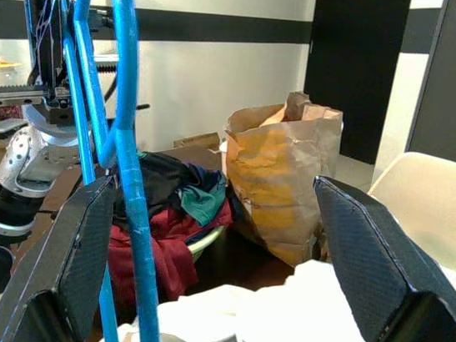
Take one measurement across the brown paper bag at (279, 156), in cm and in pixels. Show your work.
True size ≈ 27.6 cm
Opposite edges: (264, 241), (289, 100)
Apparent size = sqrt((289 - 264)^2 + (241 - 100)^2) = 143 px
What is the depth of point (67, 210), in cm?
8.5
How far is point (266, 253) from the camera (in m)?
0.626
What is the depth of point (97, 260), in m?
0.086
